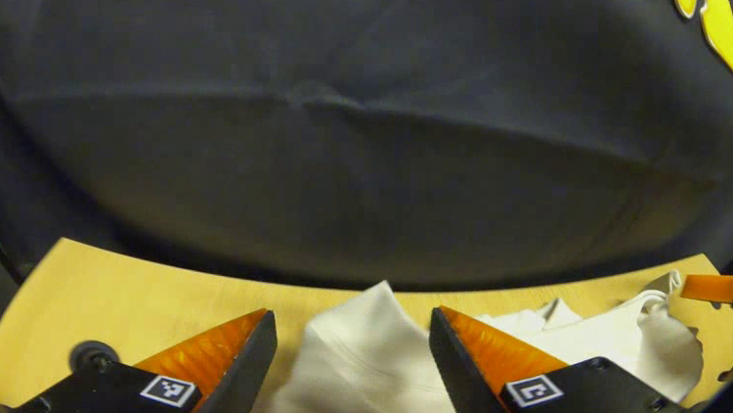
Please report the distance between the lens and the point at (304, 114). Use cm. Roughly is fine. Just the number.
19

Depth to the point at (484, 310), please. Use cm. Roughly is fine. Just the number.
27

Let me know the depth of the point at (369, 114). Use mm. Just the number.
188

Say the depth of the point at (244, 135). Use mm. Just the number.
193

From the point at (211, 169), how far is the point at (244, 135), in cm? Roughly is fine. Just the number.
4

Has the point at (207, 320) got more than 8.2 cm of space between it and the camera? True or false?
true

